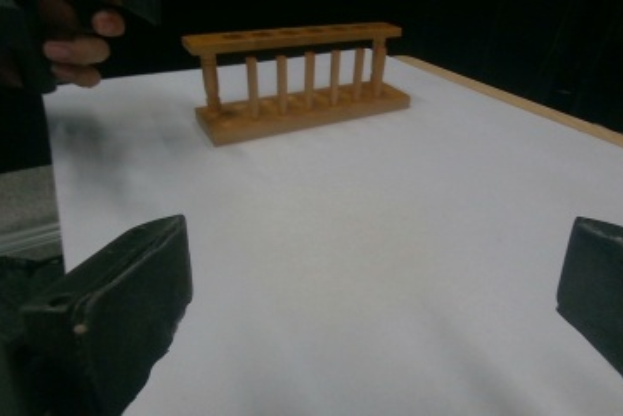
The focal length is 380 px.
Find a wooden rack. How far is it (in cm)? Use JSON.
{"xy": [250, 118], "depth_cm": 37.6}
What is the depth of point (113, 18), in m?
0.280
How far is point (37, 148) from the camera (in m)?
1.140
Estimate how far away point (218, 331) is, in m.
0.194
